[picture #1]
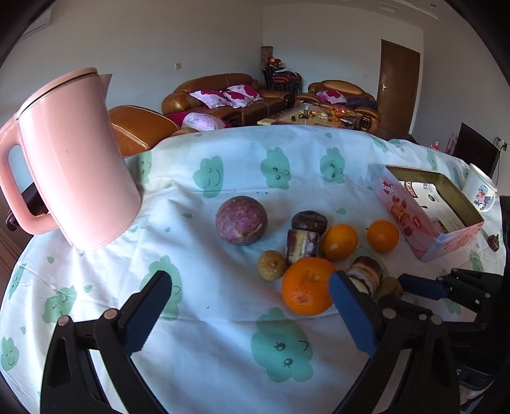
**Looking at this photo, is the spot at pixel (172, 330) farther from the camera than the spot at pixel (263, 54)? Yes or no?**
No

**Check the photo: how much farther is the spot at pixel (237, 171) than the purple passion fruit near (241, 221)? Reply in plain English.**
Relative to the camera, the spot at pixel (237, 171) is deeper than the purple passion fruit near (241, 221) by 9.9 cm.

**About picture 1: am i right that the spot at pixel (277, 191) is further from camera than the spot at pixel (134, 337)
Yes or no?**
Yes

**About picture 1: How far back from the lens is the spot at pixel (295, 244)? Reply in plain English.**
The camera's distance to the spot at pixel (295, 244) comes out to 16.8 cm.

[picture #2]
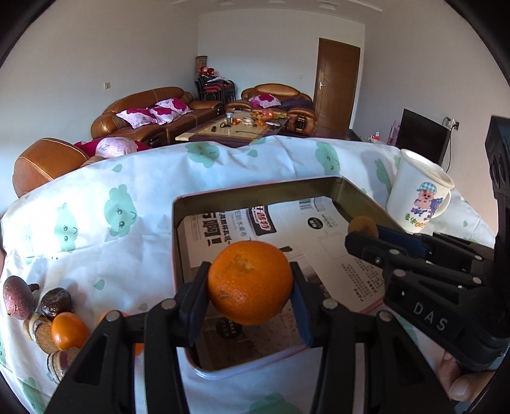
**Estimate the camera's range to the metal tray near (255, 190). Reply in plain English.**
The photo places the metal tray near (255, 190) at a depth of 19.8 cm.

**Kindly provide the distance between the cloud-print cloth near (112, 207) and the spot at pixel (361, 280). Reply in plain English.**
In the real scene, the cloud-print cloth near (112, 207) and the spot at pixel (361, 280) are separated by 28.0 cm, point to point.

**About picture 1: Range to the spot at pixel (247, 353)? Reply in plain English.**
Relative to the camera, the spot at pixel (247, 353) sits at a depth of 12.1 cm.

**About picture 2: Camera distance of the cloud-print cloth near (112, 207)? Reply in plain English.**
The cloud-print cloth near (112, 207) appears at a camera distance of 18.8 cm.

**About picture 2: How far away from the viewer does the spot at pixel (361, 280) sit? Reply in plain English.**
The camera depth at the spot at pixel (361, 280) is 15.7 cm.

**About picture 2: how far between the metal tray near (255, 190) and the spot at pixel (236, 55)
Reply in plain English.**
Between the metal tray near (255, 190) and the spot at pixel (236, 55), the distance is 448.3 cm.

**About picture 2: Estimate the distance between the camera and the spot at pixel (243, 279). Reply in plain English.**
In camera coordinates, the spot at pixel (243, 279) has a depth of 8.8 cm.

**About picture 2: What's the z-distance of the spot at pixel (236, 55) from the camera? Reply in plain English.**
From the lens, the spot at pixel (236, 55) is about 307.8 cm away.

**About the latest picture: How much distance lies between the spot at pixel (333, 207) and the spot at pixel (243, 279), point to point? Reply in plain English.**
The direct distance between the spot at pixel (333, 207) and the spot at pixel (243, 279) works out to 19.4 cm.

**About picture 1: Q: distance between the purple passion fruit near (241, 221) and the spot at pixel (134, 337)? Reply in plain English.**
The straight-line distance between the purple passion fruit near (241, 221) and the spot at pixel (134, 337) is 12.9 cm.

